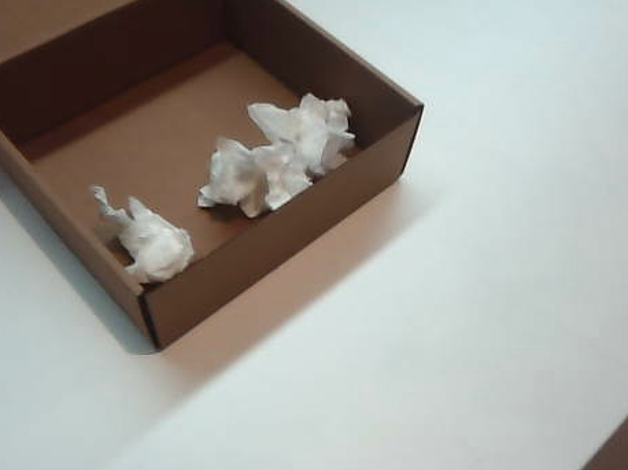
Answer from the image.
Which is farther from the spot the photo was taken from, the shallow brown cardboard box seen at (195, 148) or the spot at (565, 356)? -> The shallow brown cardboard box seen at (195, 148)
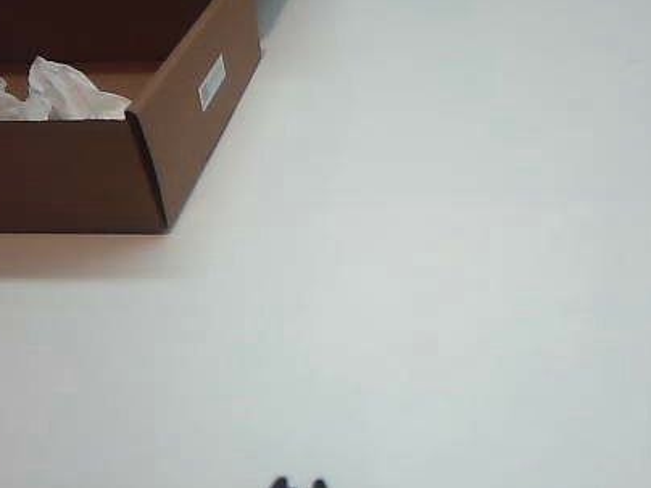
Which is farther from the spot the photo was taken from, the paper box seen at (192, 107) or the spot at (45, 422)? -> The paper box seen at (192, 107)
